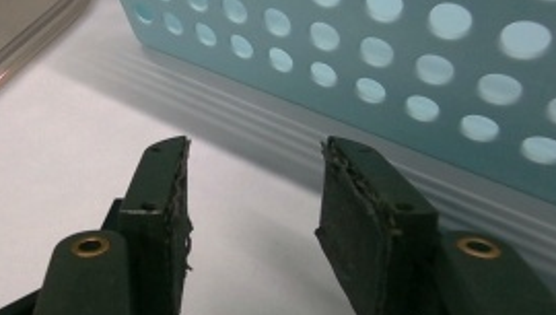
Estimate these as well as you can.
Query: Is the spot at pixel (198, 5) nearer to the point the photo was taken from than the spot at pixel (470, 276)? Yes or no?
Result: no
Query: Is the spot at pixel (484, 256) nearer to the point the photo was taken from than the spot at pixel (268, 132)? Yes or no?
Result: yes
Query: Is the spot at pixel (386, 264) nearer to the point the photo was taken from than the spot at pixel (287, 204)? Yes or no?
Result: yes
Query: Distance, the spot at pixel (484, 256) to the spot at pixel (470, 276)?
Result: 0.6 cm
Query: Please tell me the depth of the spot at pixel (64, 48) as seen from the camera.
Result: 18.7 cm
Query: What's the straight distance from the spot at pixel (386, 264) over to the spot at pixel (64, 48)?
Result: 17.1 cm
Query: How far is the spot at pixel (198, 5) from the spot at pixel (268, 132)?
Result: 4.9 cm
